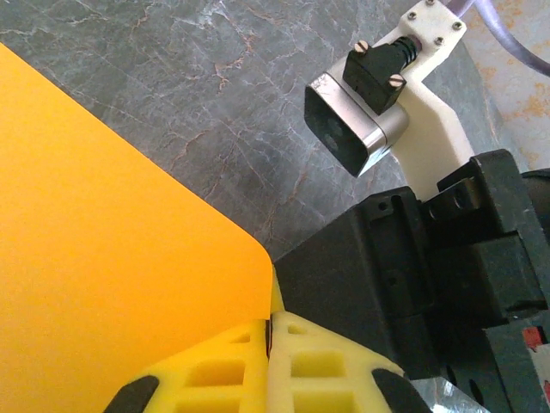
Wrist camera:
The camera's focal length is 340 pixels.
Is point (58, 21) in front of point (435, 70), as seen from the camera? Write 1 for yes and 0 for no.
1
Which of these two is further from the camera: point (141, 353), point (511, 305)?
point (141, 353)
Find the real distance, not the image one, between point (58, 21) and point (511, 305). I need it in m. Just the number.
0.176
I'd like the distance from the camera to point (295, 27). I need it in m. Just the number.
0.217
For point (317, 274) and point (546, 272), whose distance to the camera is larger?
point (317, 274)
